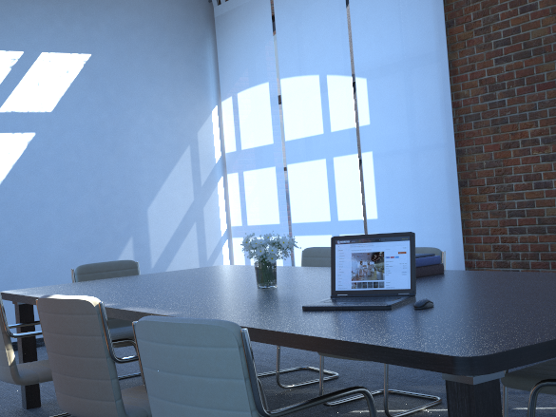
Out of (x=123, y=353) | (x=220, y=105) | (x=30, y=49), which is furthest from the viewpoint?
(x=220, y=105)

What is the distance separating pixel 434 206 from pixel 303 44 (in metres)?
2.43

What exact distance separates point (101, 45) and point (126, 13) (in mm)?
494

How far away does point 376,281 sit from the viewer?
355 centimetres

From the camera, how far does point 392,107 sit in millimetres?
7440

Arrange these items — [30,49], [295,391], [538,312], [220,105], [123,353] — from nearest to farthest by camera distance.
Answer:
[538,312], [295,391], [123,353], [30,49], [220,105]

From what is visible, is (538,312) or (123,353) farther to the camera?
(123,353)

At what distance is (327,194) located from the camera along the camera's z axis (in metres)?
8.34

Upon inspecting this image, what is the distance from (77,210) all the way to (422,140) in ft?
12.9

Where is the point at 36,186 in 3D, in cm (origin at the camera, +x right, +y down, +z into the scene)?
(-252, -23, 885)

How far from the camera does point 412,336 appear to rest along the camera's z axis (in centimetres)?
256

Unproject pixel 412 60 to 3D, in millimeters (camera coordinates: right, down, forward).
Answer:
(1156, -1270, 7172)

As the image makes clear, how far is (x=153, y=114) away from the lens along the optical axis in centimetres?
960

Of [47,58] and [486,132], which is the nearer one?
[486,132]

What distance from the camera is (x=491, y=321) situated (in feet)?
8.94

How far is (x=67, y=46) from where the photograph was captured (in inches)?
358

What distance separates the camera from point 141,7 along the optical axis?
31.4ft

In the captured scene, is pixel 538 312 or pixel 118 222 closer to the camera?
pixel 538 312

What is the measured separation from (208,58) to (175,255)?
237cm

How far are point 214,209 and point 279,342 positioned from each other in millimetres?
7141

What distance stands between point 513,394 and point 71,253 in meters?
5.40

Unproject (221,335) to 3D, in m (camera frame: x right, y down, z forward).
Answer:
(-0.16, 0.37, 2.43)

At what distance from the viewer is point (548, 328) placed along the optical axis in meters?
2.50
